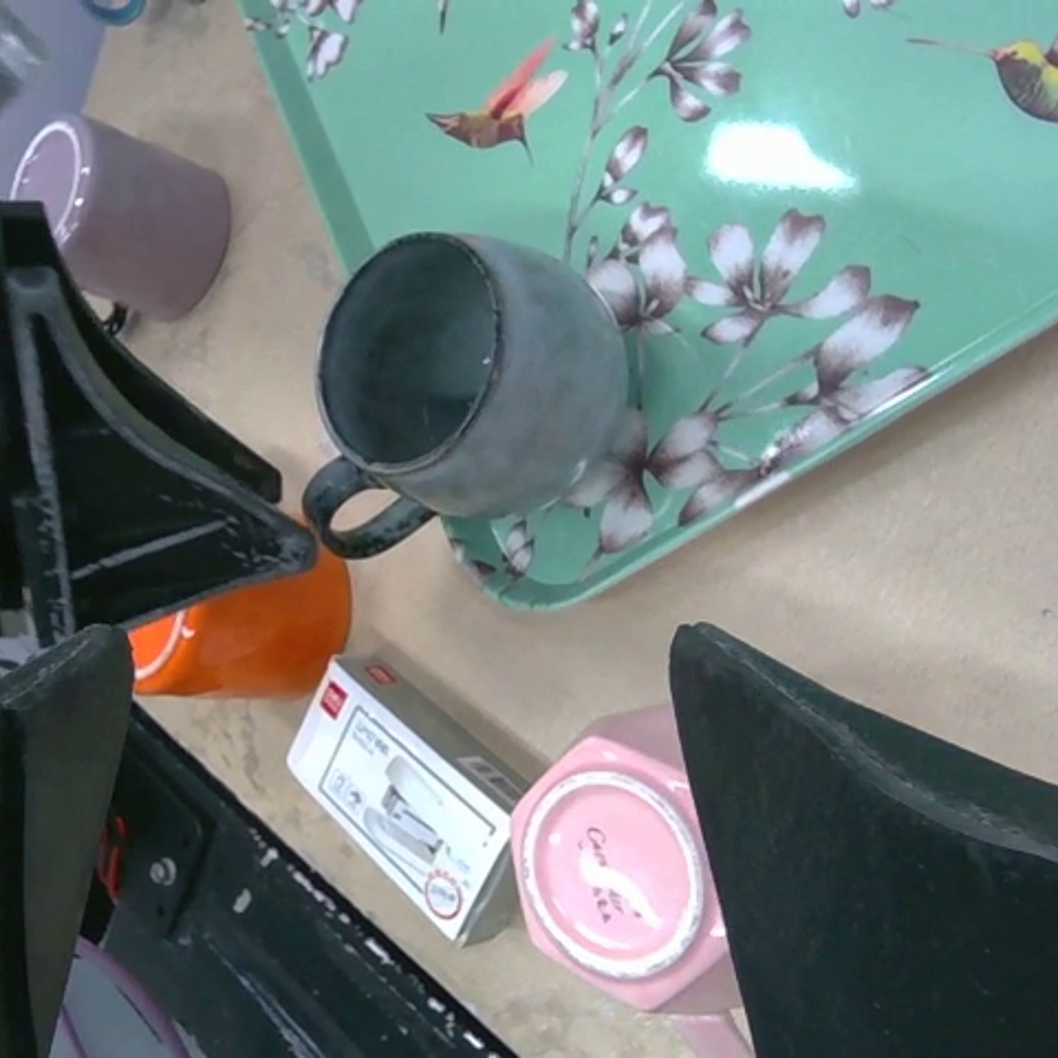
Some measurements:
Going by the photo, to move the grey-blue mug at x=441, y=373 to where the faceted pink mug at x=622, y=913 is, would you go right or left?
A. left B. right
B
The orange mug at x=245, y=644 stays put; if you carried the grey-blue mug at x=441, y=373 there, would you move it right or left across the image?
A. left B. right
A
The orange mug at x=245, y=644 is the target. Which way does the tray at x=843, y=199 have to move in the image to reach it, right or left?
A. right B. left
B
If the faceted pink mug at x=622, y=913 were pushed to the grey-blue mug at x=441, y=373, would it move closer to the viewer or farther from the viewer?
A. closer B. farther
B
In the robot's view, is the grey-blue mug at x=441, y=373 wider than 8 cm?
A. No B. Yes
B
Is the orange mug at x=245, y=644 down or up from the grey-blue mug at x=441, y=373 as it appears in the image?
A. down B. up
A
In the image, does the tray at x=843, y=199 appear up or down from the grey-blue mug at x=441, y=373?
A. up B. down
A
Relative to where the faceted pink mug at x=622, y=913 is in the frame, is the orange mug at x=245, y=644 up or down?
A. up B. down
A
